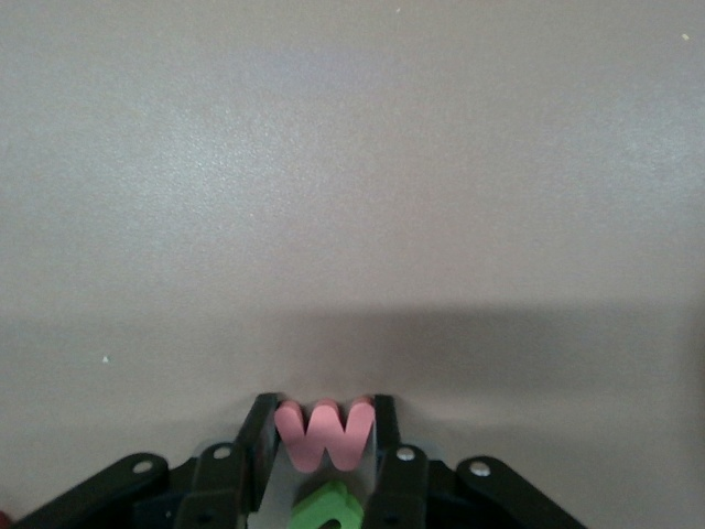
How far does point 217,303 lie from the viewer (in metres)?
0.157

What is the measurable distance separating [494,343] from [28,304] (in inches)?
6.87

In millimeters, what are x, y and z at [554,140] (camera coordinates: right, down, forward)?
(73, -46, 155)

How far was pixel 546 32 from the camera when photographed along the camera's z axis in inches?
6.06

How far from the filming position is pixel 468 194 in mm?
155

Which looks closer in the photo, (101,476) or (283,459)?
(101,476)

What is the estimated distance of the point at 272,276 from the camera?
0.515ft

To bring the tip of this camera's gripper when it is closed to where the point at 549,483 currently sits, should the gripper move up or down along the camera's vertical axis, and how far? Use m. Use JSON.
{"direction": "down", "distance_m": 0.021}

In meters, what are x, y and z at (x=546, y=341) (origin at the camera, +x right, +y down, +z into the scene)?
(0.070, 0.028, 0.156)

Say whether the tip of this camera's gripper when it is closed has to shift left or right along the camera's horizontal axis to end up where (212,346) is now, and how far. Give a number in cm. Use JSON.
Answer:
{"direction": "left", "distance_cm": 4.2}

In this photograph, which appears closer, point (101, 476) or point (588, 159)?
point (101, 476)

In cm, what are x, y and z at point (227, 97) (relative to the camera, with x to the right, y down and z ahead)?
(-4.7, -6.2, 15.6)

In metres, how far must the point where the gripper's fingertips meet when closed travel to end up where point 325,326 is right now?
0.038

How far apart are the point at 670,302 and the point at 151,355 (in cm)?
19.3

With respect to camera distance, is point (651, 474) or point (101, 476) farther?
point (651, 474)

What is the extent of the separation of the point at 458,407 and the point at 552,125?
0.109 m

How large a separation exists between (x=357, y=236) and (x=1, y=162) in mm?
136

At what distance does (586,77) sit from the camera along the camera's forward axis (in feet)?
0.505

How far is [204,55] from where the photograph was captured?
156 mm

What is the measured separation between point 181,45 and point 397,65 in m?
0.080

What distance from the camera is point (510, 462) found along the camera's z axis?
15.7 cm

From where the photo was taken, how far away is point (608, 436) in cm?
15.6

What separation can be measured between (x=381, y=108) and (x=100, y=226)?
113mm

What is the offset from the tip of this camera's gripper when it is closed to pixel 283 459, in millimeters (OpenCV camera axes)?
(-16, 12, -6)

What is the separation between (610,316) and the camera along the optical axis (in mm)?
155
